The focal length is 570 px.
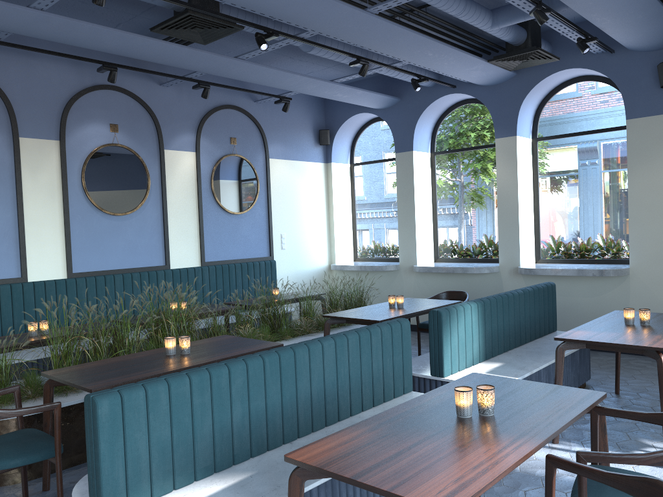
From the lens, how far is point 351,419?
3.39m

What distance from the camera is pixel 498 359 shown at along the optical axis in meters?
4.73

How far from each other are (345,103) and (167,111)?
306cm

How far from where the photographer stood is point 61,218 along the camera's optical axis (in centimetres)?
636

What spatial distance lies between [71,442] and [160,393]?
6.43 feet

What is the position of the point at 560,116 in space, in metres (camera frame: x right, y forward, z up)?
(2.98, 7.48, 1.72)

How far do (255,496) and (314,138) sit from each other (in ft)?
24.6

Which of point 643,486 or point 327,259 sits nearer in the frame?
point 643,486

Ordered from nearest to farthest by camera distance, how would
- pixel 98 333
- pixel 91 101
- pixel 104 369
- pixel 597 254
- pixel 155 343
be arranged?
1. pixel 104 369
2. pixel 98 333
3. pixel 155 343
4. pixel 91 101
5. pixel 597 254

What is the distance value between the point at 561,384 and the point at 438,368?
86 centimetres

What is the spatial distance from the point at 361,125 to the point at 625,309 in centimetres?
604

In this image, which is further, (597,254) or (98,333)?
(597,254)

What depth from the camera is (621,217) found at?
7.05 meters

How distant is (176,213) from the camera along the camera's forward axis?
7.45 m

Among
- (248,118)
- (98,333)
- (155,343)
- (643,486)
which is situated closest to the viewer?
(643,486)

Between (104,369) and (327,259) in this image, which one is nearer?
(104,369)

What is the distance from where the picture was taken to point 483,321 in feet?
15.3

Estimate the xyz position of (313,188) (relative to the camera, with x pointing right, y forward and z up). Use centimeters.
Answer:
(-29, 936, 98)

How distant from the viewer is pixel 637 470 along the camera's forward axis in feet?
11.7

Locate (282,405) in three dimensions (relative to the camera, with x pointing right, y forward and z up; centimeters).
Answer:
(-26, 302, -83)

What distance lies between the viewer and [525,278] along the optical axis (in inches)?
291

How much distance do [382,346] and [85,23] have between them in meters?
3.82

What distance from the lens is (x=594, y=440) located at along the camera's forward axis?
2639mm
